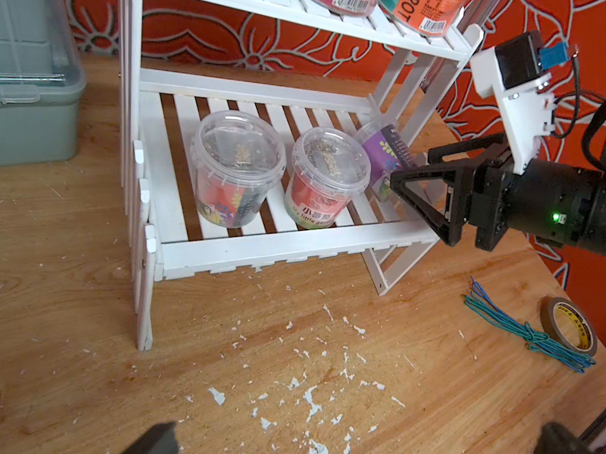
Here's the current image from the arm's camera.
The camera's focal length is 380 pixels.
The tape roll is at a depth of 65.0 centimetres.
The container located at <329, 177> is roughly 6.3 centimetres across.
